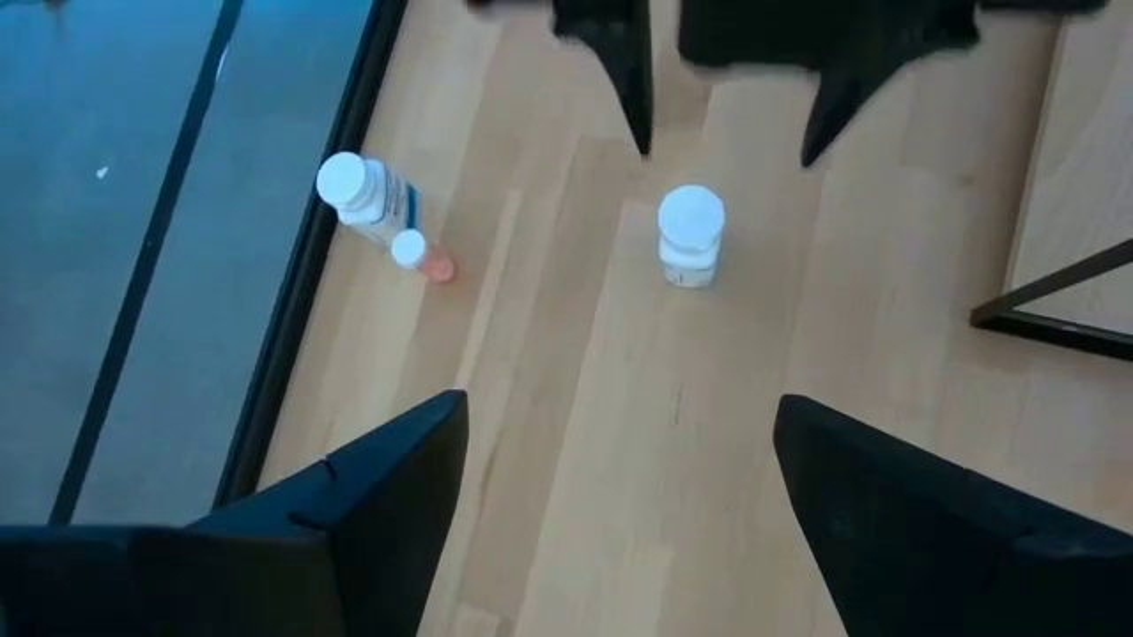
Operator: please estimate depth for the pink bottle at (422, 257)
[A] 270 mm [B] 406 mm
Robot: [B] 406 mm
Operator: How broad is the small white-capped medicine bottle at (691, 213)?
[A] 35 mm [B] 25 mm
Robot: [A] 35 mm
Operator: Would you say the small white-capped medicine bottle at (691, 213) or the white bottle at (372, 197) is farther from the camera?
[A] the small white-capped medicine bottle [B] the white bottle
Robot: [B] the white bottle
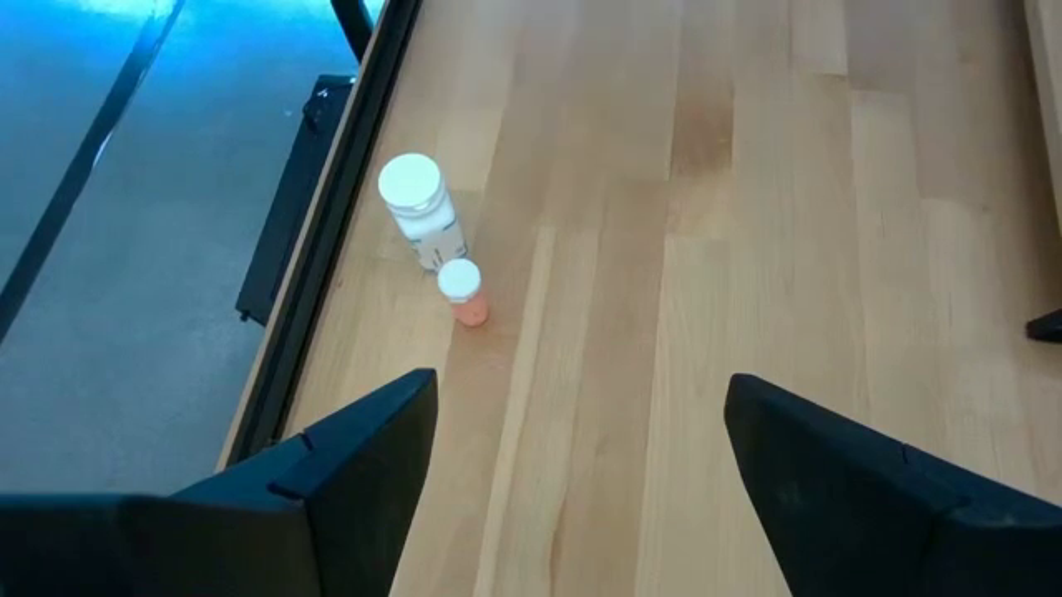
Operator: please estimate depth for the white cap at (458, 274)
[A] 597 mm [B] 329 mm
Robot: [B] 329 mm
Operator: How broad is the white cap at (458, 274)?
[A] 12 mm [B] 54 mm [C] 6 mm [D] 25 mm
Robot: [D] 25 mm
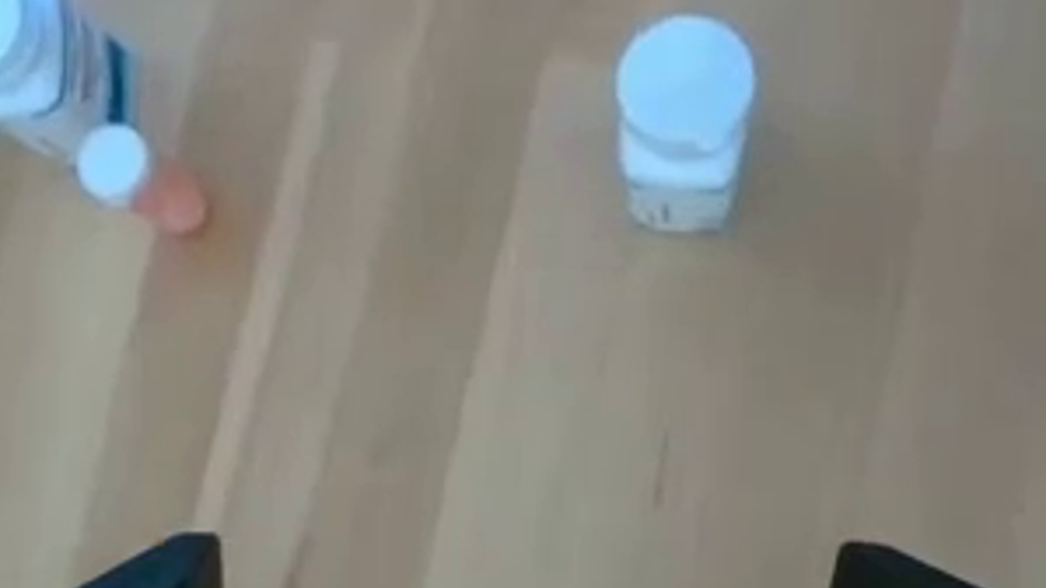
Operator: please estimate depth for the pink bottle at (141, 183)
[A] 726 mm [B] 397 mm [C] 217 mm
Robot: [B] 397 mm
Operator: How broad is the white bottle at (683, 64)?
[A] 36 mm [B] 17 mm [C] 8 mm
Robot: [A] 36 mm
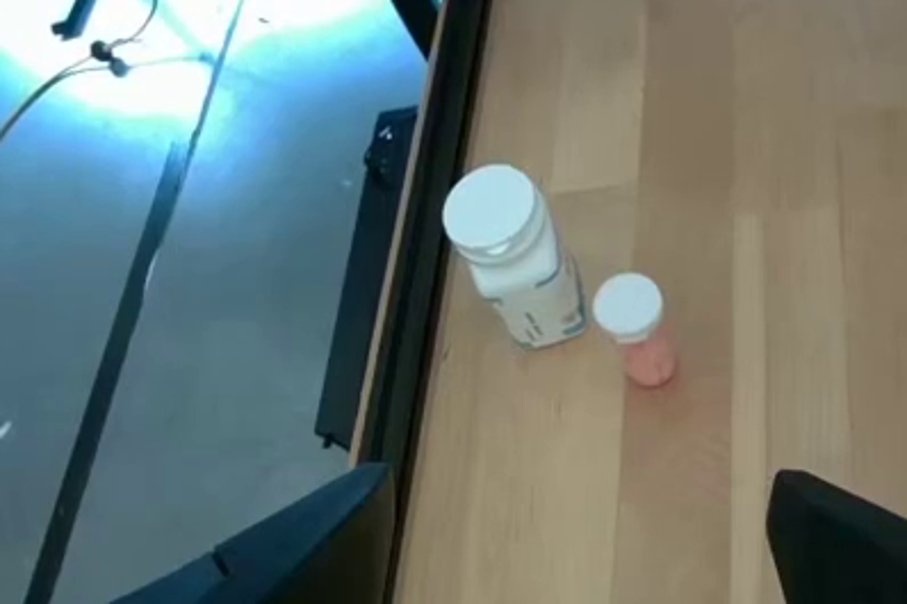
Operator: please estimate depth for the small pink bottle at (630, 297)
[A] 409 mm [B] 281 mm
Robot: [B] 281 mm
